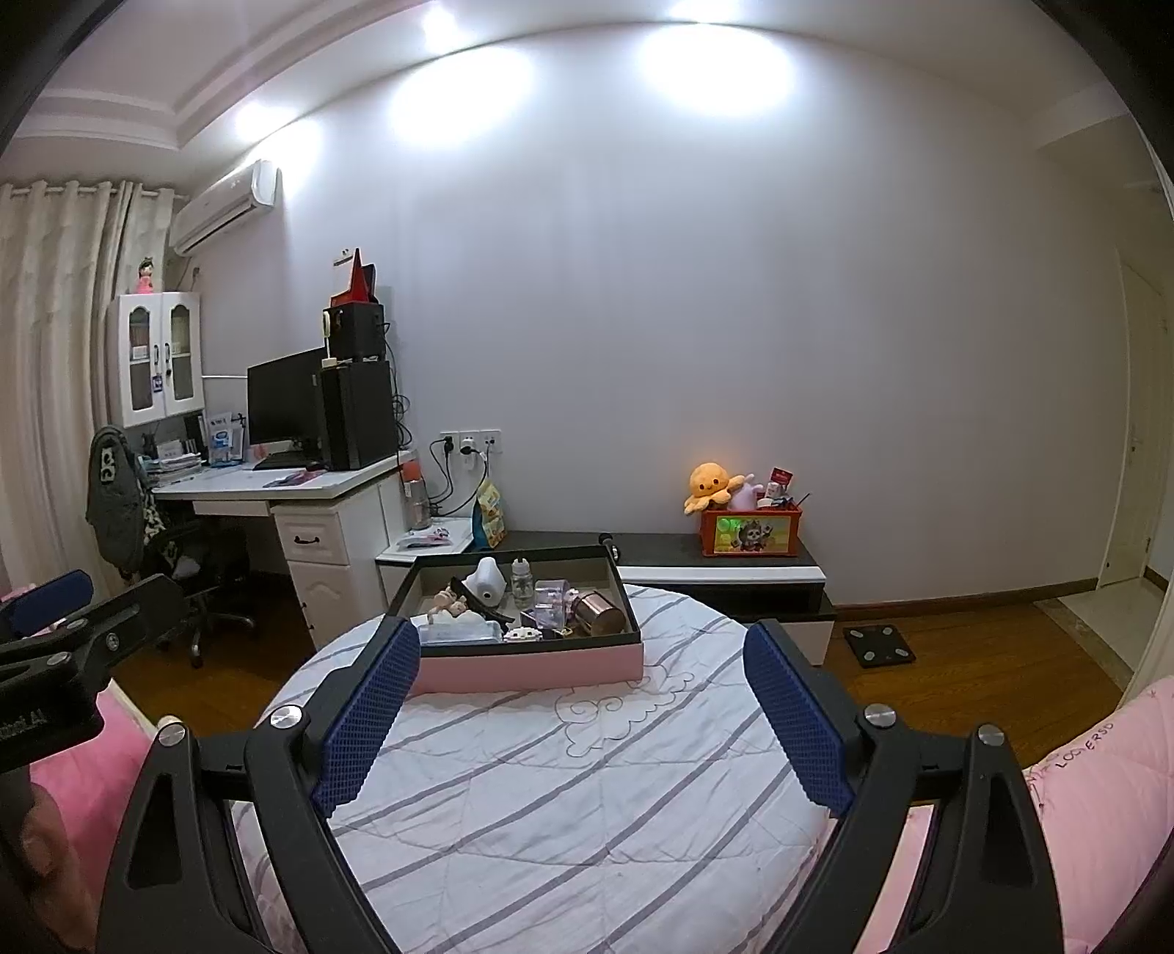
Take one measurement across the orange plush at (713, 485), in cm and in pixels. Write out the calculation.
Real span ≈ 15.2 cm
Edges: (703, 510), (722, 467)
Span in pixels = √((722 − 703)² + (510 − 467)²) = 47 px
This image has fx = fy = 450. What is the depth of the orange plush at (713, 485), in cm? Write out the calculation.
Depth = focal length × real span / span in pixels = 450 × 15.2 / 47 = 145.5 cm
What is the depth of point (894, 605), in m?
1.571
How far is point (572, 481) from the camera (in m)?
1.658
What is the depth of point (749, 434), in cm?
150.6
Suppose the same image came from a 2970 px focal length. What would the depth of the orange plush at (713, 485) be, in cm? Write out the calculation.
Depth = focal length × real span / span in pixels = 2970 × 15.2 / 47 = 960.5 cm
